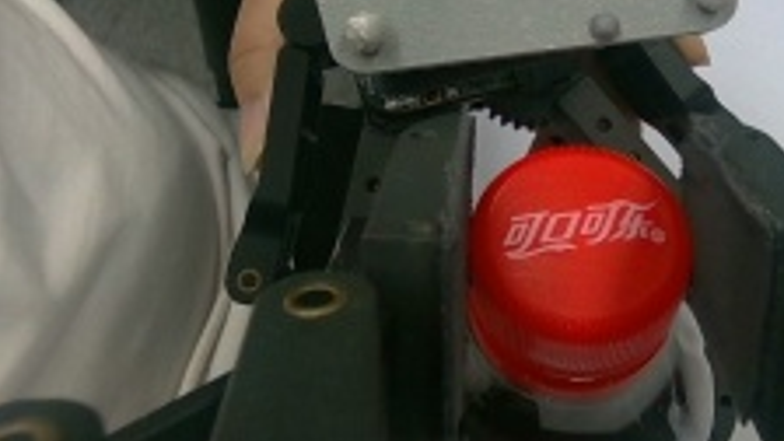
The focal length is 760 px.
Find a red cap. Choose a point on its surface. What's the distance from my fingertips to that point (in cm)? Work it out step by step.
Where the fingertips would meet: at (569, 176), depth ≈ 11.2 cm
Red cap: at (579, 264), depth ≈ 9.4 cm
Forward = object depth − fingertip depth = 9.4 − 11.2 = -1.8 cm
Right of the fingertips ≈ 0.0 cm
Down from the fingertips ≈ 1.0 cm
Total distance = √(forward² + right² + down²) = √((-1.8)² + 0.0² + 1.0²) = 2.1 cm
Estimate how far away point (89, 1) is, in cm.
120.3
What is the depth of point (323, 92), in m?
0.17
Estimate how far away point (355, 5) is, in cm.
13.3
